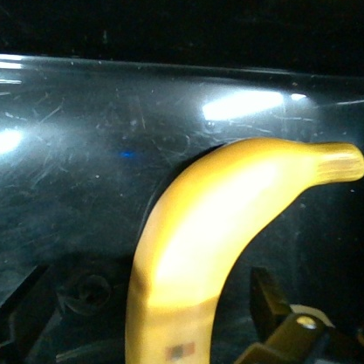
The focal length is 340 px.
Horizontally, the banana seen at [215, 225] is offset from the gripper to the right.
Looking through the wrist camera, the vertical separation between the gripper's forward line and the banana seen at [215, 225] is 4.0 cm up.
